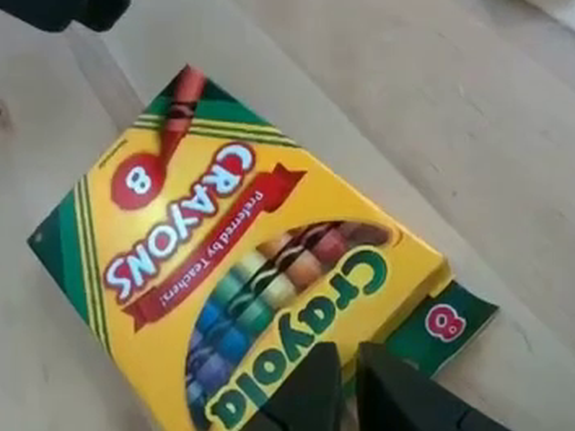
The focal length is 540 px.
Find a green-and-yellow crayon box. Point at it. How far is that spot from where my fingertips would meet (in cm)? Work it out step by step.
Where the fingertips would meet: pixel (358, 374), depth ≈ 10.9 cm
Green-and-yellow crayon box: pixel (227, 261), depth ≈ 12.8 cm
Forward = object depth - fingertip depth = 12.8 - 10.9 = 1.9 cm
Right of the fingertips ≈ -2.9 cm
Down from the fingertips ≈ -2.4 cm
Total distance = √(forward² + right² + down²) = √(1.9² + (-2.9)² + (-2.4)²) = 4.2 cm
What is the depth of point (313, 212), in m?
0.12
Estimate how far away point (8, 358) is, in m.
0.15
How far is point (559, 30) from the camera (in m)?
0.13
